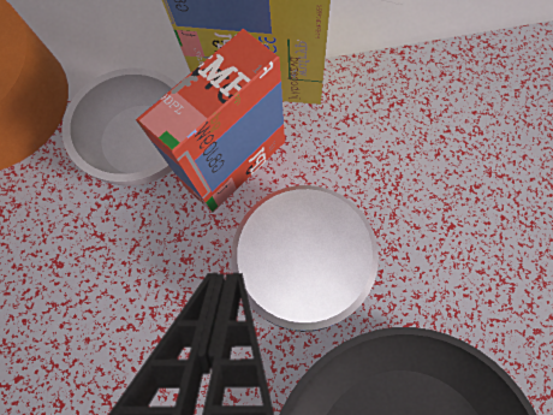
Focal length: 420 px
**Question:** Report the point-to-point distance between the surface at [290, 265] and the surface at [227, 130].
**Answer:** 8.0 centimetres.

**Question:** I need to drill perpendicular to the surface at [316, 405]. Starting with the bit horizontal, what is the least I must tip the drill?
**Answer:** 61°.

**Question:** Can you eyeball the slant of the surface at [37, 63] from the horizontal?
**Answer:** 90°.

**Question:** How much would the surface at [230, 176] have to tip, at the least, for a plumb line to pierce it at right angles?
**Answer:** 90°.

